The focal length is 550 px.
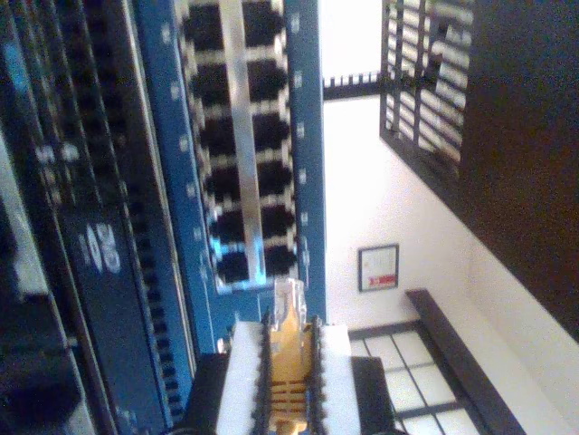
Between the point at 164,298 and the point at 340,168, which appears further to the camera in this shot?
the point at 340,168

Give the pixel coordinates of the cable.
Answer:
[288,348]

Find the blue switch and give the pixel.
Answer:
(303, 181)

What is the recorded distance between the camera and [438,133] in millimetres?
468

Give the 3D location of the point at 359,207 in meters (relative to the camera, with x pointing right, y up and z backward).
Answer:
(0.554, 0.076, -4.810)

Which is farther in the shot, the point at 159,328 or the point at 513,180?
the point at 513,180

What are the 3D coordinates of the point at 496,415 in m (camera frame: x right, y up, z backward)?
(1.441, -1.438, -4.004)

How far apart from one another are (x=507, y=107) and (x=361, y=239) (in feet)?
15.385

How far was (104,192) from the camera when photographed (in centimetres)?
13.7

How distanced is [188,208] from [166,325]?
3.5 centimetres

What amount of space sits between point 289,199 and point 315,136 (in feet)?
0.067

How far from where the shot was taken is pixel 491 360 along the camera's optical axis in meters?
4.531

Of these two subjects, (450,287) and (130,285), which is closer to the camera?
(130,285)

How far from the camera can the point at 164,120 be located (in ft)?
0.467

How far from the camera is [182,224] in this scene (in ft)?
0.516

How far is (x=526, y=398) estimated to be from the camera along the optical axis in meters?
4.095

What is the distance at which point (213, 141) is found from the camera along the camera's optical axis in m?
0.150

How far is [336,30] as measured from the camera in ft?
9.296
